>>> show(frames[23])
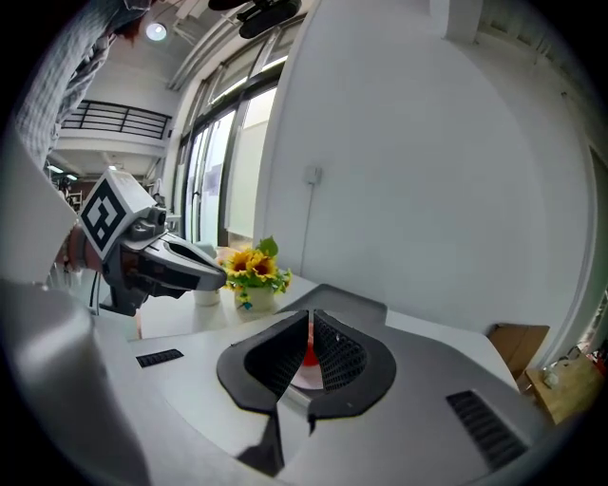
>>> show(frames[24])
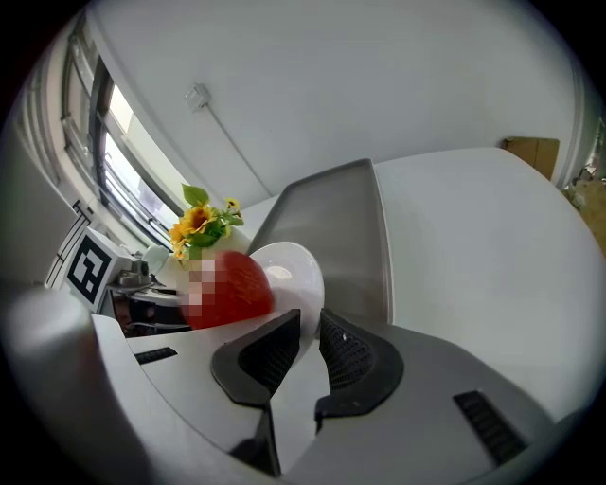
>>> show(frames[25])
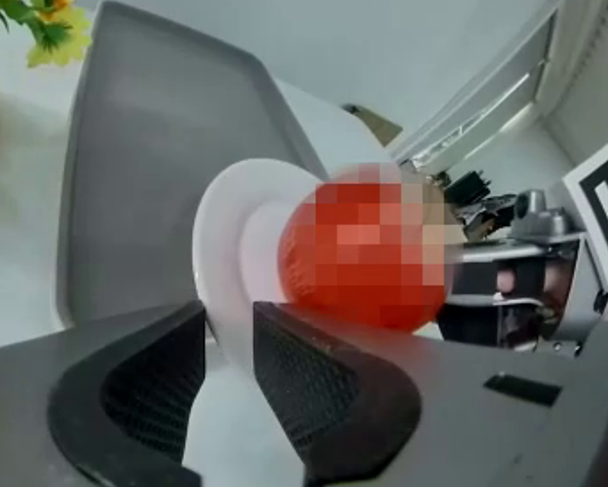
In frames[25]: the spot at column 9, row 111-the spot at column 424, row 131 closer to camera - The spot at column 9, row 111.
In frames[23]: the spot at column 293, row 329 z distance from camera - 8.4 cm.
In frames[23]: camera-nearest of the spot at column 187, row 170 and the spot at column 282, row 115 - The spot at column 282, row 115.
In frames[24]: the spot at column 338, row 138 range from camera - 41.8 cm.
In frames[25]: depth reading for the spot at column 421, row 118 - 141.2 cm.
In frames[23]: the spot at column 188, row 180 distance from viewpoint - 218.8 cm.
